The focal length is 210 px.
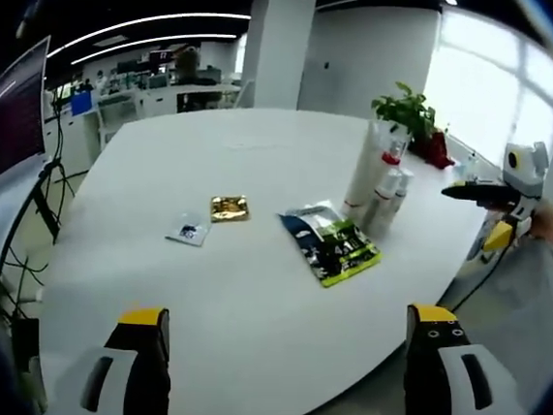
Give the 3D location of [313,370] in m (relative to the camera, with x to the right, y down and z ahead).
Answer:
(0.037, 0.168, 0.160)

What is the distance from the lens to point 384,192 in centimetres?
28.6

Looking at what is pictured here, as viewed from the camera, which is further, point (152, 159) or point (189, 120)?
point (189, 120)

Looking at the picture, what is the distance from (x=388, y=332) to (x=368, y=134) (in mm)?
277

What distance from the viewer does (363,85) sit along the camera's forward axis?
94.93 inches

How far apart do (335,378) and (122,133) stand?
3.333ft

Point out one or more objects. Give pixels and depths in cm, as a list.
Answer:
- big white table [260, 273]: 25.5 cm
- white pillar [279, 46]: 222.6 cm
- potted plant [407, 113]: 78.0 cm

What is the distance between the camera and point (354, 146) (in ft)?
2.42

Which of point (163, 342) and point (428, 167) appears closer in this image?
point (163, 342)

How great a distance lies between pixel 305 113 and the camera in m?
1.12

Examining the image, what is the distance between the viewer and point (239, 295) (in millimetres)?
227

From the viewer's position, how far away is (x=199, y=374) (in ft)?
0.47

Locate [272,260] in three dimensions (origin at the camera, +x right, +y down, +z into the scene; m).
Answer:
(-0.006, 0.072, 0.275)

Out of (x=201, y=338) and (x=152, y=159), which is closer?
(x=201, y=338)

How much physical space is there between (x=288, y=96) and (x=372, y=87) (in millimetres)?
1279

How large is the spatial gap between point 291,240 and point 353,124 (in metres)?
1.10

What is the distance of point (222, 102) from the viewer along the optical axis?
280.9 cm

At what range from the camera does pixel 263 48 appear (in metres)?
2.18
